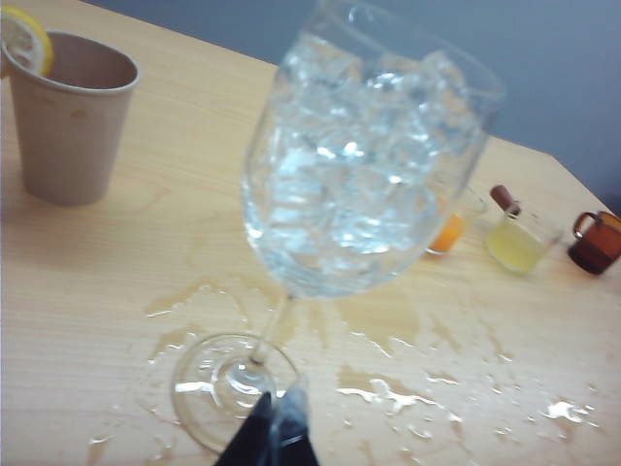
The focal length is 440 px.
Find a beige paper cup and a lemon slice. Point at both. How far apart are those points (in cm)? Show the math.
Beige paper cup: at (70, 112), depth ~ 25.2 cm
Lemon slice: at (26, 43), depth ~ 25.5 cm
Difference across the image ~ 5.0 cm
Depth difference = 25.5 - 25.2 = 0.3 cm
Total distance = sqrt(difference across the image**2 + depth difference**2) = sqrt(5.0**2 + 0.3**2) = 5.0 cm
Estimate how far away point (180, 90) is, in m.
0.498
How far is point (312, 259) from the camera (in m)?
0.152
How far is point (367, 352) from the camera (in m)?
0.307
